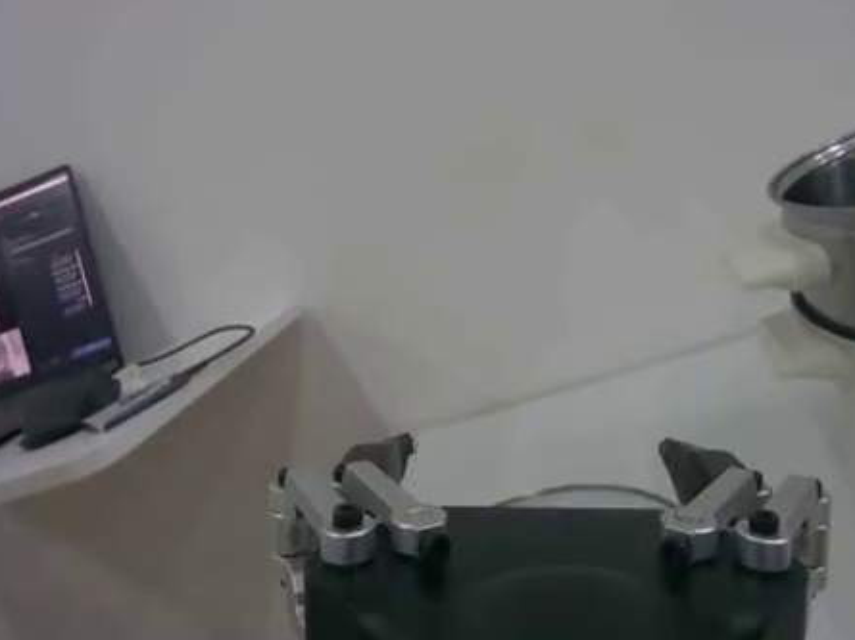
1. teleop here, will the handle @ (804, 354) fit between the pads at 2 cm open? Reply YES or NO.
NO
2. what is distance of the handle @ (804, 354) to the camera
Approx. 37.2 cm
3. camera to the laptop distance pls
Approx. 74.8 cm
